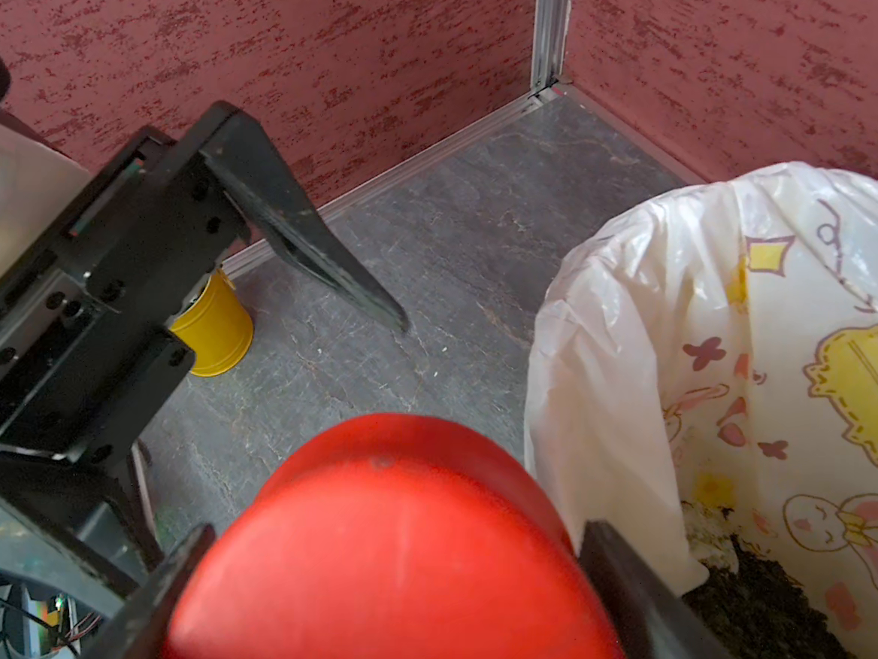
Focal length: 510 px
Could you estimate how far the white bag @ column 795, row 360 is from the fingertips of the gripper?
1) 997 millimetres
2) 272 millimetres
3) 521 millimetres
2
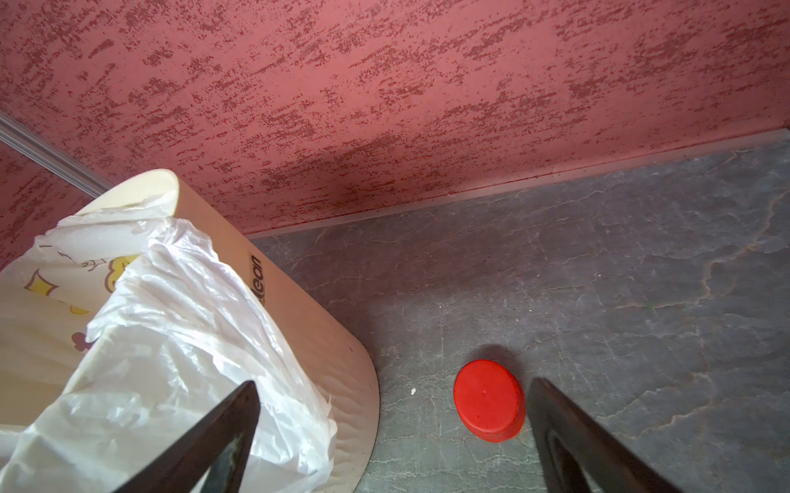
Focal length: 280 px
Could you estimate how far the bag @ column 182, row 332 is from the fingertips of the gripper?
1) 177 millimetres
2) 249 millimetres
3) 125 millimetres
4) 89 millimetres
4
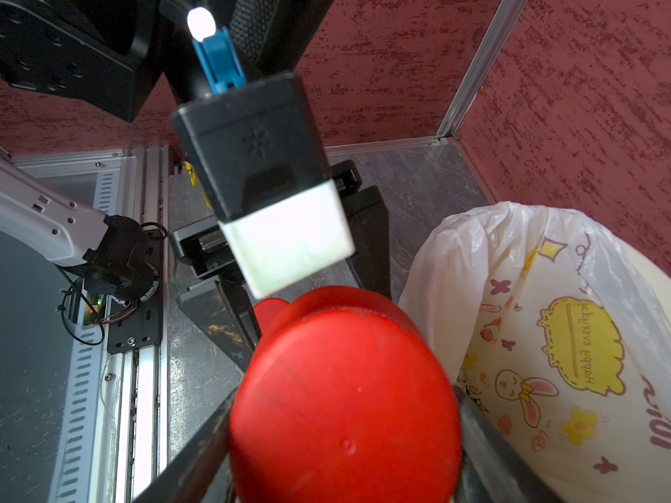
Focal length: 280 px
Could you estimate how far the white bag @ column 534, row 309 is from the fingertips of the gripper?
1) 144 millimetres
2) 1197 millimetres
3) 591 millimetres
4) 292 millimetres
4
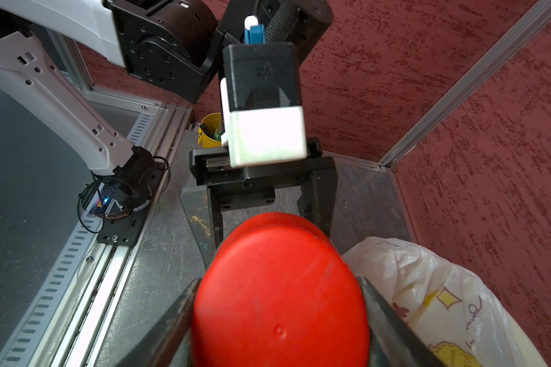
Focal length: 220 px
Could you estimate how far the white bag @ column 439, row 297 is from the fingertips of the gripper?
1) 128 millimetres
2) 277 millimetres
2
